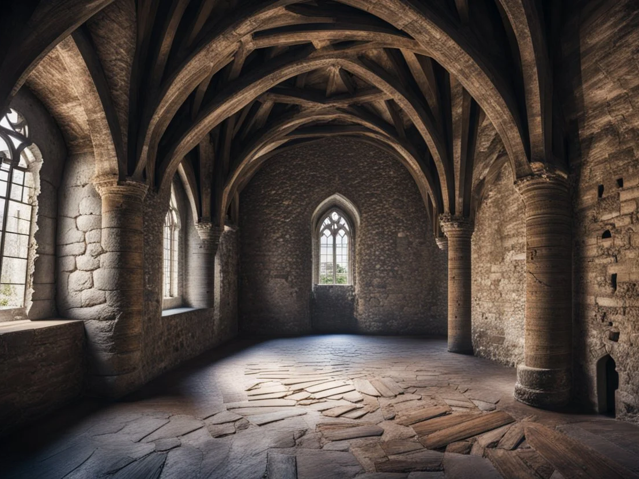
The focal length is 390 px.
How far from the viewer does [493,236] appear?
340 inches

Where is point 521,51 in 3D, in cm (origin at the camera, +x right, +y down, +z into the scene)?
(262, -245, 516)

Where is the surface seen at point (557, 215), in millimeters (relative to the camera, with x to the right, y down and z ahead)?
(3292, -330, 5492)

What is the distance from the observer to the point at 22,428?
4.30 metres

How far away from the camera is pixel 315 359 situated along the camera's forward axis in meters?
8.41

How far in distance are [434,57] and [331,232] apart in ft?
26.8

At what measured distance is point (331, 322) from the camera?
502 inches

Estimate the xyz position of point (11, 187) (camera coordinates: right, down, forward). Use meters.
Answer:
(-4.08, -0.69, 5.16)

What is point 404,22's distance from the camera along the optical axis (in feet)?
17.5

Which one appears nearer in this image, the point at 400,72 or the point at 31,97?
the point at 31,97

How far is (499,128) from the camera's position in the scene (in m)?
5.85

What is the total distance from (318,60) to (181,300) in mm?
6290

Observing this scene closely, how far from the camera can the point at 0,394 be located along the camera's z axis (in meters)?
4.09

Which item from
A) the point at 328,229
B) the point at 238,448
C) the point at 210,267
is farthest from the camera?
the point at 328,229

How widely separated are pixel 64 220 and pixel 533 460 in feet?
21.9

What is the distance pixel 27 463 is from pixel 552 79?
7.52 m

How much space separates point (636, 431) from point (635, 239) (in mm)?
2144

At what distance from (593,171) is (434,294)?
762 centimetres

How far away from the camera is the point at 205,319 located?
9.35m

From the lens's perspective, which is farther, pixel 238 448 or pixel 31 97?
pixel 31 97

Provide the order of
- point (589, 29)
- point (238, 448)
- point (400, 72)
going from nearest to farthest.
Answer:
point (238, 448)
point (589, 29)
point (400, 72)

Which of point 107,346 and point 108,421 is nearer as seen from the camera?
point 108,421

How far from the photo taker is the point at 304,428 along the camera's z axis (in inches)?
175
